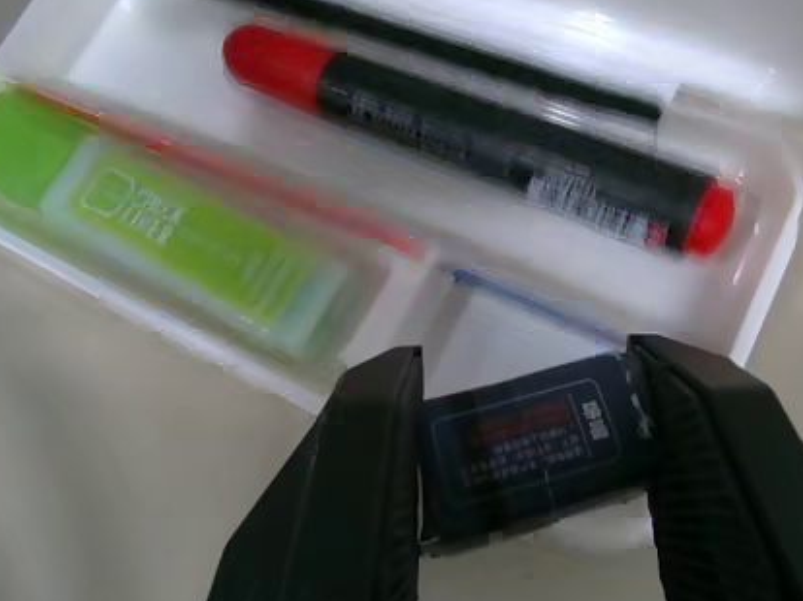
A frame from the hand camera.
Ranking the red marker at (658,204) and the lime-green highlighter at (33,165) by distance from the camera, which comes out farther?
the lime-green highlighter
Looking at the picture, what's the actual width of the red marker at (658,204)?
Around 15 mm, I'd say.
